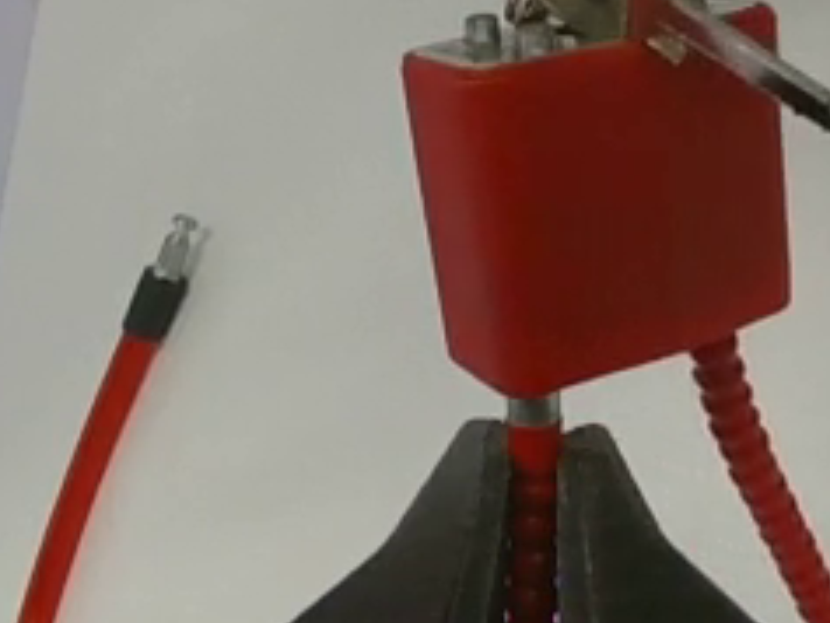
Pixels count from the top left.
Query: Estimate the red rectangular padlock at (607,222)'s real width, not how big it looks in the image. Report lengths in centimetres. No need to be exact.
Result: 3 centimetres.
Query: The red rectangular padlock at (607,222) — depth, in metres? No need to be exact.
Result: 0.12 metres.
